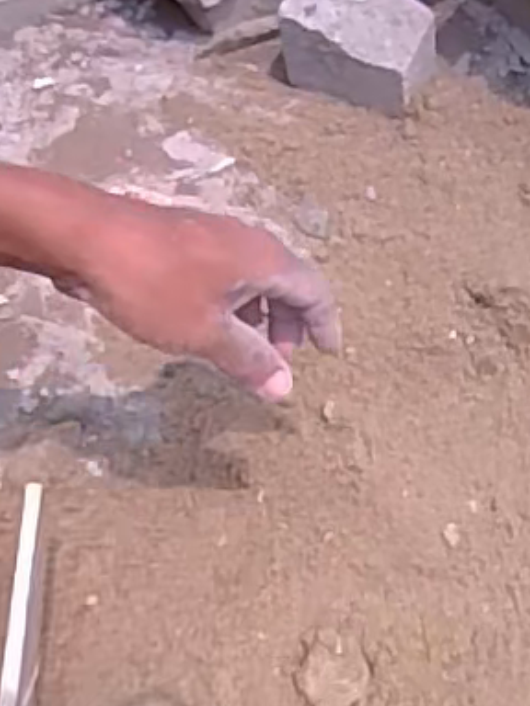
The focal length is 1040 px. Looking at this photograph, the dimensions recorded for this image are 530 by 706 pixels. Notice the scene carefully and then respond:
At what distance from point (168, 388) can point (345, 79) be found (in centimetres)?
28.6

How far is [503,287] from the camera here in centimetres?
67.3

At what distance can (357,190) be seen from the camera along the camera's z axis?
0.766 meters

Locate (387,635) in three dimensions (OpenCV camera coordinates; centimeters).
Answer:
(7.0, 16.1, 59.5)

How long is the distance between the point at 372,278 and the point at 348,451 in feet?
0.500

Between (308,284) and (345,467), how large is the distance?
0.182 meters

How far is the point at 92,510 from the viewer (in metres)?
0.653

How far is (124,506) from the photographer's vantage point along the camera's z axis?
65.2 cm

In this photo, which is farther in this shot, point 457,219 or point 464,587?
point 457,219

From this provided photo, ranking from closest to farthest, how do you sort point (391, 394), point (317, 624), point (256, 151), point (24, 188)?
1. point (24, 188)
2. point (317, 624)
3. point (391, 394)
4. point (256, 151)

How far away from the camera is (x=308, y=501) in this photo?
61.7 centimetres

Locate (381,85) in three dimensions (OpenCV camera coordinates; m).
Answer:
(0.090, -0.206, 0.790)

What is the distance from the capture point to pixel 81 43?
862mm

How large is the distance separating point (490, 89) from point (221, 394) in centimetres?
33.9

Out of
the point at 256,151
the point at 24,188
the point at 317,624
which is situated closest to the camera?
the point at 24,188

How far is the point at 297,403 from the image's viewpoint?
668mm

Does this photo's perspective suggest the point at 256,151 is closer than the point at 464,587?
No

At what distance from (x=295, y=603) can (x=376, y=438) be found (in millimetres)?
119

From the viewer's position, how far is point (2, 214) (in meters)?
0.404

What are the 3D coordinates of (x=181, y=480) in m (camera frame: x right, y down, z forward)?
(-0.051, 0.079, 0.654)

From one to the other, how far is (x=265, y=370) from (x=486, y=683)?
0.800 ft

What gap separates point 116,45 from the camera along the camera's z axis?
0.864 metres
